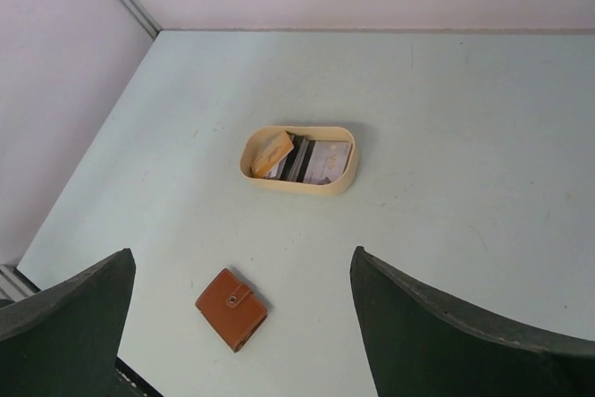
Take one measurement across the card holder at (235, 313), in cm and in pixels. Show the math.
Physical size ≈ 8.0 cm
Edge pixels: (213, 328), (251, 290)
Size in pixels = √((251 - 213)² + (328 - 290)²) = 54 px
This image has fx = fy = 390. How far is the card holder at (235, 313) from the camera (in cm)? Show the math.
Distance from the camera = focal length · physical size / size in pixels = 390 · 8.0 / 54 = 57.8 cm
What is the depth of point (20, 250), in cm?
96.6
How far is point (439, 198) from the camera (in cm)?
51.3
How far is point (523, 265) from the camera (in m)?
0.438
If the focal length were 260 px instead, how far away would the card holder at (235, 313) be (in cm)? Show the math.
Distance from the camera = focal length · physical size / size in pixels = 260 · 8.0 / 54 = 38.5 cm
